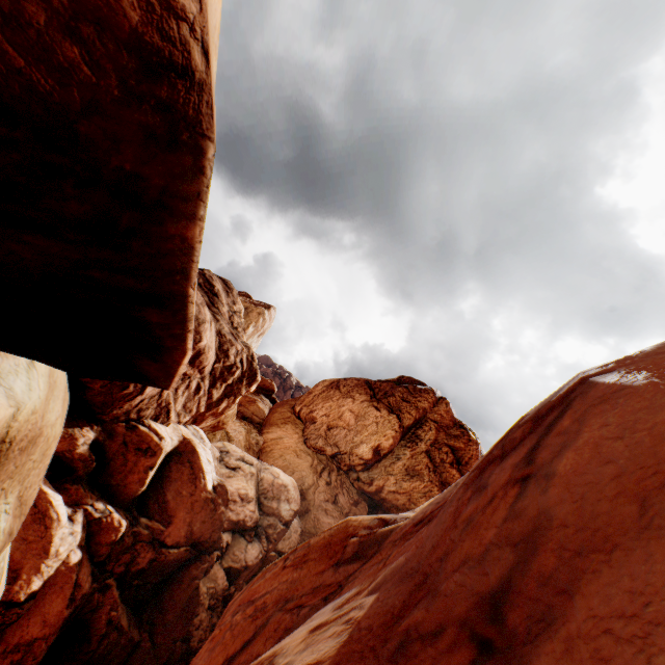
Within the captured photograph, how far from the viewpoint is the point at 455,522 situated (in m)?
3.88

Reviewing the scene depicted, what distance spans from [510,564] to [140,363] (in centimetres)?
296

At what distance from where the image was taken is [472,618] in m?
2.26

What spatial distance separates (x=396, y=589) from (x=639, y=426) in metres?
3.17

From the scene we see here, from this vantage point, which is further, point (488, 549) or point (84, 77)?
point (488, 549)

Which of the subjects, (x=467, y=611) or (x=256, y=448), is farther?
(x=256, y=448)

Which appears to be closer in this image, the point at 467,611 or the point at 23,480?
the point at 467,611

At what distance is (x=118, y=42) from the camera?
0.86 m

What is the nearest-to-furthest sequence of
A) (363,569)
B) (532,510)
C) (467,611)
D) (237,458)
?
(467,611), (532,510), (363,569), (237,458)

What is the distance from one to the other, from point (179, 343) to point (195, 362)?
19006mm

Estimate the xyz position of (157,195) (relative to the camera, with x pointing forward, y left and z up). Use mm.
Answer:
(1264, 665, 519)

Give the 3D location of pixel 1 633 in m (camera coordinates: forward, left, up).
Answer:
(10.38, 10.33, -9.39)

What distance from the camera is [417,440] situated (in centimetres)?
3428

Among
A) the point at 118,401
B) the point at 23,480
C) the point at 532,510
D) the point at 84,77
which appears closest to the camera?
the point at 84,77

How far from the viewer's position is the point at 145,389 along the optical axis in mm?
16203

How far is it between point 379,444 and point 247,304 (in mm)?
22546

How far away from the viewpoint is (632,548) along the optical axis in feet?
5.50

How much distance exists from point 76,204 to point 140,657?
73.7ft

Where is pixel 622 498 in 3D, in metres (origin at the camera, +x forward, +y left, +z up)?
(1.95, -1.71, -0.97)

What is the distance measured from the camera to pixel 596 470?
2.33 meters

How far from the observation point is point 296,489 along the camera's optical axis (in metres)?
30.4

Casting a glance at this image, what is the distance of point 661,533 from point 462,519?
2.38 meters

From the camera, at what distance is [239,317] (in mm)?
26953
